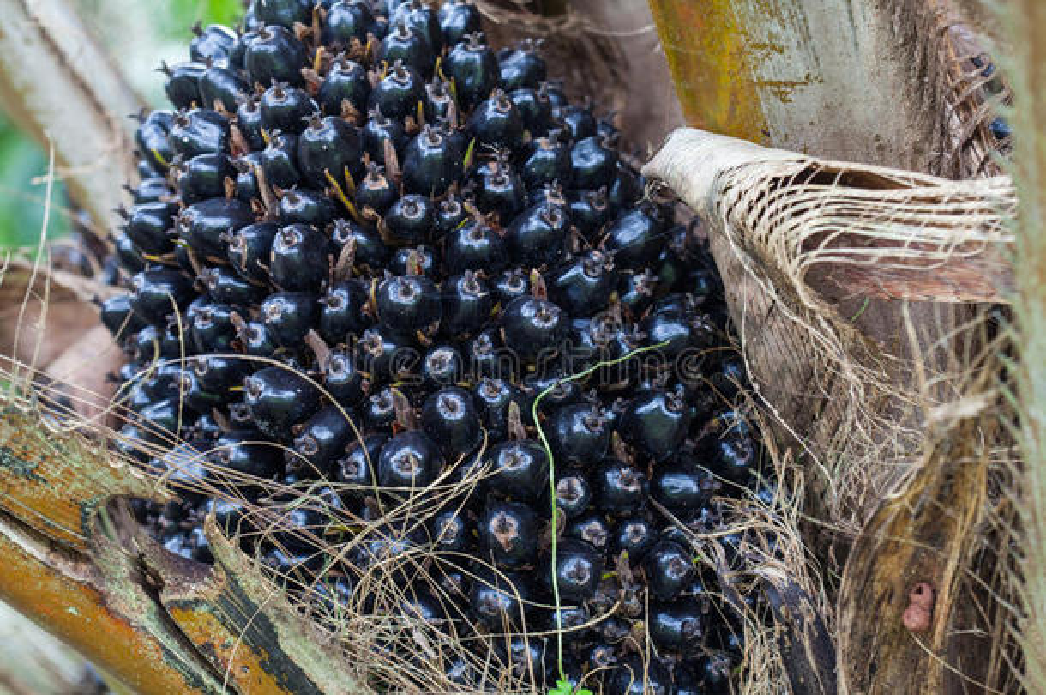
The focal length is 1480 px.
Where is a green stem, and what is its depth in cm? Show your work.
Location: (551, 481)
Edges: (561, 676), (589, 368)
Apparent size = √((589 - 561)² + (676 - 368)²) = 309 px
Real size ≈ 13.8 cm
Distance from the camera = focal length × real size / apparent size = 1480 × 13.8 / 309 = 66.1 cm
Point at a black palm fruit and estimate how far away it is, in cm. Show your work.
Location: (280, 400)
Edges: (244, 385), (312, 412)
Apparent size = √((312 - 244)² + (412 - 385)²) = 73 px
Real size ≈ 3.3 cm
Distance from the camera = focal length × real size / apparent size = 1480 × 3.3 / 73 = 66.9 cm
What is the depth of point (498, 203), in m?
0.704
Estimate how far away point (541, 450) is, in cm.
65.0
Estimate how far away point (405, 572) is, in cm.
66.2
